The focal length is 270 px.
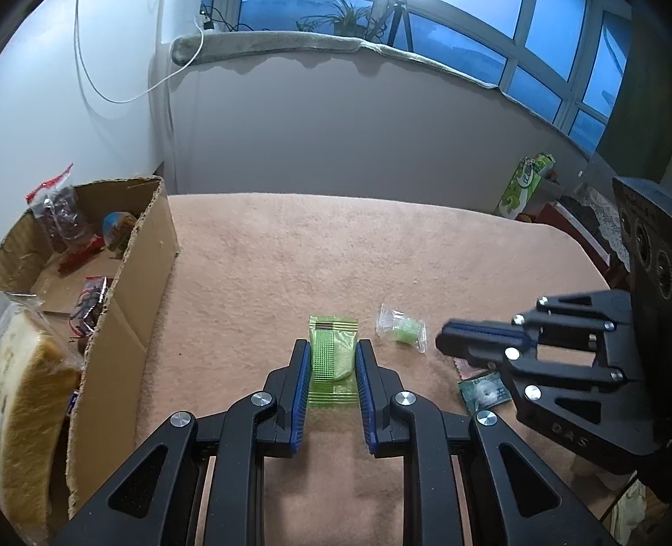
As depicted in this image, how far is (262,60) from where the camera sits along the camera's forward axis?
435 millimetres

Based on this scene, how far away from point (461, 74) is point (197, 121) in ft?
2.223

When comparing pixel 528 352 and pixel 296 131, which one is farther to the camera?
pixel 296 131

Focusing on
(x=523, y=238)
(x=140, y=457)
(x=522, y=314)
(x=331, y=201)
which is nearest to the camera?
(x=140, y=457)

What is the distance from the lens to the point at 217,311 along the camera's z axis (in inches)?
6.37

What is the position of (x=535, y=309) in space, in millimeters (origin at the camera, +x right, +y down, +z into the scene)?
(127, 22, 135)

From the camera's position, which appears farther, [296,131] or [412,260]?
[296,131]

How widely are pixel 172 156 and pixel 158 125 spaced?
10.5cm

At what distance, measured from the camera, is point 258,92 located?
1.618 ft

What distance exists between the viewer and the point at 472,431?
0.062 meters

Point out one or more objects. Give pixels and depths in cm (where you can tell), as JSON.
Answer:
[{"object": "open cardboard box", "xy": [134, 268], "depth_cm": 11.0}, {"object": "green carton", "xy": [524, 184], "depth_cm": 73.1}, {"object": "green snack packet", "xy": [332, 359], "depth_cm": 11.8}, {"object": "bread loaf", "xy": [18, 390]}, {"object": "clear-wrapped green candy", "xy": [402, 328]}]

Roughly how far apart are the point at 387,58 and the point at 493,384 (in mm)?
660

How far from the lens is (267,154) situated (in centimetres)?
61.5

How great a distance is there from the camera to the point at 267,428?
6.9 cm

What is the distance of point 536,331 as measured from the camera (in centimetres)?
11.9

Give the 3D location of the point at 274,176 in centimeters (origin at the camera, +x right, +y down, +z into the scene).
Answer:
(-16.2, -25.5, 66.4)

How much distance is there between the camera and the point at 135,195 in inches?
6.01

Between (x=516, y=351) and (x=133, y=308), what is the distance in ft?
0.650
